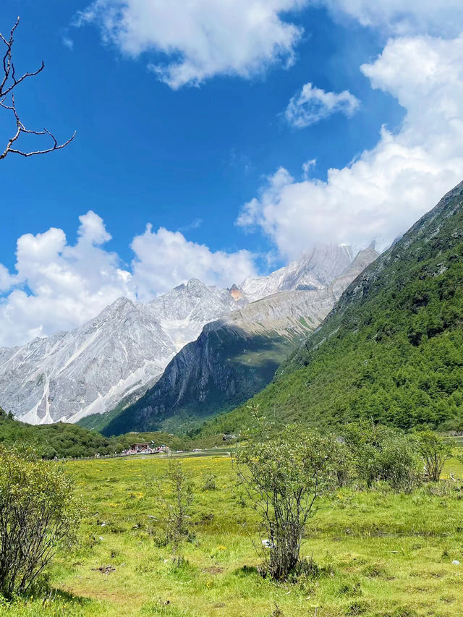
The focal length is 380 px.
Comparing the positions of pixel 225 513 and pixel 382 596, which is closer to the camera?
pixel 382 596

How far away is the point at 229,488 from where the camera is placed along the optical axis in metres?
49.7

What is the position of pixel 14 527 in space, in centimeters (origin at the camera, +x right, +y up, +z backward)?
(-887, -898, -1540)

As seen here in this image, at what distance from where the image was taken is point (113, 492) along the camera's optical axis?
5212 centimetres

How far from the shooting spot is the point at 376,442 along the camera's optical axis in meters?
49.5

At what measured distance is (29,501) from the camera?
15.5 meters

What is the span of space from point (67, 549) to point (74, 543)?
1.22 ft

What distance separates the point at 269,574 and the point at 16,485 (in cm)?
1255

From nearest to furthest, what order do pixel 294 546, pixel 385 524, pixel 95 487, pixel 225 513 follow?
pixel 294 546 → pixel 385 524 → pixel 225 513 → pixel 95 487

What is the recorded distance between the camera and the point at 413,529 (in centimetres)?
2586

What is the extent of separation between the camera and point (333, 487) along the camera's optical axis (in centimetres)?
4050

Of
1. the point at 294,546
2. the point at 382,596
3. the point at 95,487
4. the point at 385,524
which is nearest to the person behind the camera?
the point at 382,596

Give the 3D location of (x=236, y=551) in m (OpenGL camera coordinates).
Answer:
(0.36, -16.00, -24.75)

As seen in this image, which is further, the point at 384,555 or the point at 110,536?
the point at 110,536

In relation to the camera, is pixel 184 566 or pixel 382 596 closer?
pixel 382 596

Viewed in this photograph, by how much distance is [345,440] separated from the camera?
5319 cm

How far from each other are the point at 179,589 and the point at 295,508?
7424 millimetres

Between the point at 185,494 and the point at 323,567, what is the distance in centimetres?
2316

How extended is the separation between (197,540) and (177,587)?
10280 mm

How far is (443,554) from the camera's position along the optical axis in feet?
65.1

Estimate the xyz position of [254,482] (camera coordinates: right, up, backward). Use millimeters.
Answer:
(1168, -8895, -19266)

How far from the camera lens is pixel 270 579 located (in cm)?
1800

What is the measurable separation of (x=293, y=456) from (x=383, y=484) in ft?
89.7
